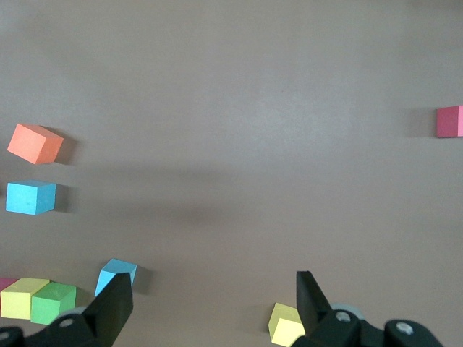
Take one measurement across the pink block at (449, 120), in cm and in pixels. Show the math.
Actual span: about 5.9 cm
Edges: (449, 107), (449, 136)
Span in the image = 136 - 107 = 29 px
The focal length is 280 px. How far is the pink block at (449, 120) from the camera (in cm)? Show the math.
Distance from the camera = focal length * actual span / span in the image = 280 * 5.9 / 29 = 57.0 cm
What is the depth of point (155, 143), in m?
0.604
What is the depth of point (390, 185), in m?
0.605
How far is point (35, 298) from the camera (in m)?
0.584
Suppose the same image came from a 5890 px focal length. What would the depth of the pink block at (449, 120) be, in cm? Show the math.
Distance from the camera = focal length * actual span / span in the image = 5890 * 5.9 / 29 = 1198.3 cm
